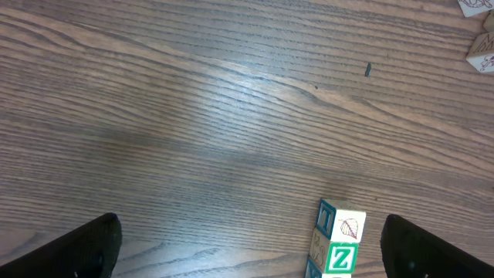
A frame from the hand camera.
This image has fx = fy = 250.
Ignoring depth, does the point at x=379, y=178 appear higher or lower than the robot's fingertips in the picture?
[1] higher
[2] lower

[1]

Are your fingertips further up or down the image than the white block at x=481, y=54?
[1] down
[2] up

[1]

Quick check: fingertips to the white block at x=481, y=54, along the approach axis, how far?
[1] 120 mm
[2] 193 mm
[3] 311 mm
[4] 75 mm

[2]

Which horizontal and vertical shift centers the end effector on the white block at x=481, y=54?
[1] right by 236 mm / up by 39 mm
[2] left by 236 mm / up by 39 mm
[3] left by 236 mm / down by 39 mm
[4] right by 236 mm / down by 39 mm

[1]

